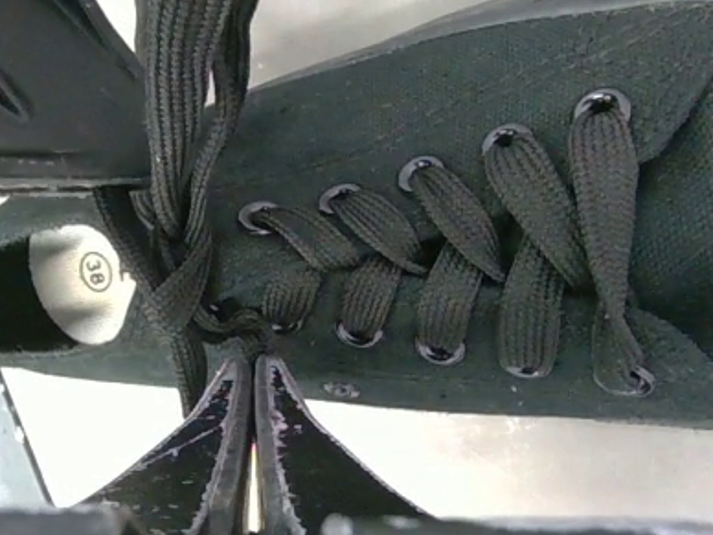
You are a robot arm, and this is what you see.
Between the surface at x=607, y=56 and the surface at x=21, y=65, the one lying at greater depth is the surface at x=607, y=56.
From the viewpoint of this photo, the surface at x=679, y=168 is 0.12 m away.
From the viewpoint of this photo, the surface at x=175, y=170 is 0.13 m away.
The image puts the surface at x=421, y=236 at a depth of 0.14 m.
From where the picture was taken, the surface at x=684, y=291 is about 0.13 m away.
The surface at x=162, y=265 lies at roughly 0.13 m from the camera.
